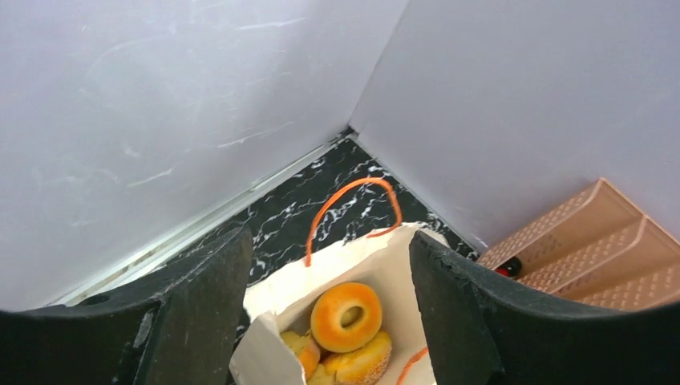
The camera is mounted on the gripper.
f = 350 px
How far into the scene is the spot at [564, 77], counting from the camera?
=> ~51.1 cm
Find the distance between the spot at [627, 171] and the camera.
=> ~51.9 cm
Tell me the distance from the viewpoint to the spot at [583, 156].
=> ~54.9 cm
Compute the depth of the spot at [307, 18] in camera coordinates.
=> ~42.7 cm
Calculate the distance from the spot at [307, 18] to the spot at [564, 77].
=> ~38.9 cm
